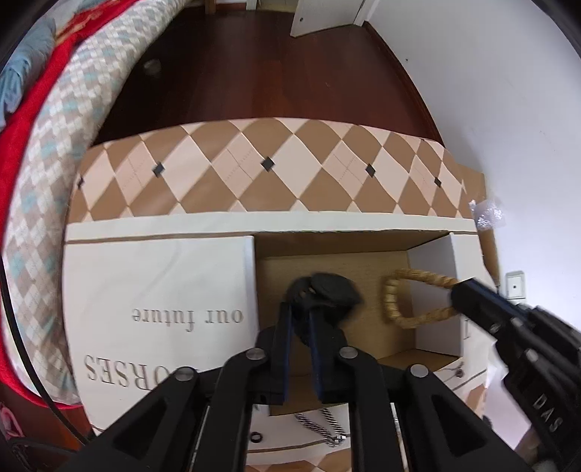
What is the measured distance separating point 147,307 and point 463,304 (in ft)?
0.82

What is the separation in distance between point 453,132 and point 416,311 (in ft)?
3.26

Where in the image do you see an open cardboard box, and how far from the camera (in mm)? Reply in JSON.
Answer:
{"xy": [369, 241], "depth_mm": 187}

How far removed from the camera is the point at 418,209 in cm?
25.8

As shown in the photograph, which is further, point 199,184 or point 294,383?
point 199,184

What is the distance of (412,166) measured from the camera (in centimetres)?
27.5

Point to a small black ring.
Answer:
[257,438]

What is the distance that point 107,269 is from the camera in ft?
0.58

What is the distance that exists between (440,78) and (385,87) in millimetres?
330

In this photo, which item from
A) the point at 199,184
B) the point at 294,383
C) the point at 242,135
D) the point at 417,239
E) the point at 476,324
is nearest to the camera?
the point at 476,324

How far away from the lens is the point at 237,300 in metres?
0.20

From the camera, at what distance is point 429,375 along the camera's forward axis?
57 mm

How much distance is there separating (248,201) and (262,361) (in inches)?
6.75

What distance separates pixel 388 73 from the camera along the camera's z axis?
106.2 centimetres

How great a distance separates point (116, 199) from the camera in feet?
0.64

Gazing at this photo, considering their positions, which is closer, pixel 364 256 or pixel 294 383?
pixel 294 383

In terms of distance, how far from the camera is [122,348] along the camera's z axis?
161mm

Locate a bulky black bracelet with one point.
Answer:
[331,292]

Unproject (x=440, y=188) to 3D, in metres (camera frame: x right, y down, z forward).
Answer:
(0.215, -0.071, 0.277)

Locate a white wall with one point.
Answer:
(500,106)

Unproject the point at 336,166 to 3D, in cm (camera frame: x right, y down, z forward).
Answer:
(5.2, -7.9, 24.9)
